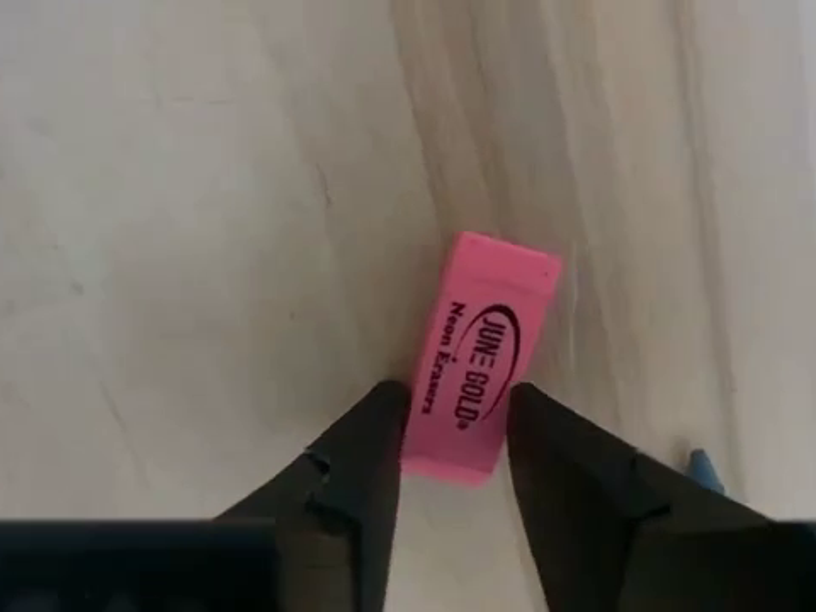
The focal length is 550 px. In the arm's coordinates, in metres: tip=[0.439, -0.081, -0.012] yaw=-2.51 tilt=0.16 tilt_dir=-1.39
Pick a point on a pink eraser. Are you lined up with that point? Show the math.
Pink eraser: at (480, 383)
Spot straight below the gripper: (460, 404)
Error right in the image ≈ 0.000 m
Error up in the image ≈ 0.011 m
Image right, in the arm's axes = (cos(yaw), sin(yaw)) = (cos(-2.51), sin(-2.51)) = (-0.807, -0.590)
Image up, in the arm's axes = (-sin(yaw), cos(yaw)) = (0.590, -0.807)
Move = error right × image right + error up × image up = 0.000 × (-0.807, -0.590) + 0.011 × (0.590, -0.807) = (0.006, -0.009) m
Target = tip + move = (0.439, -0.081) + (0.006, -0.009) = (0.445, -0.090) m
Distance to move = √(0.006² + (-0.009)²) = 0.011 m
Lined up (within 0.02 m)? 0.011 < 0.02, so yes
